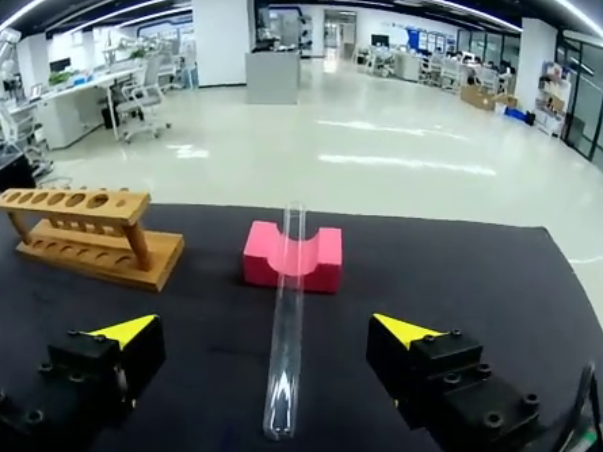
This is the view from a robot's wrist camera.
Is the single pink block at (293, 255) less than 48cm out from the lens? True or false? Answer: True.
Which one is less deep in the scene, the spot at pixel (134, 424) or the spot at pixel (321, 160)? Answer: The spot at pixel (134, 424).
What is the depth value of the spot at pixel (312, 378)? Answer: About 18cm.
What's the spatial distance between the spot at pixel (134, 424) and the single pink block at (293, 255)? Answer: About 19cm.
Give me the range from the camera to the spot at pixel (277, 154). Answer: About 240cm.
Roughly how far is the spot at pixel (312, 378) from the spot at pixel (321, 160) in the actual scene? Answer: About 228cm.
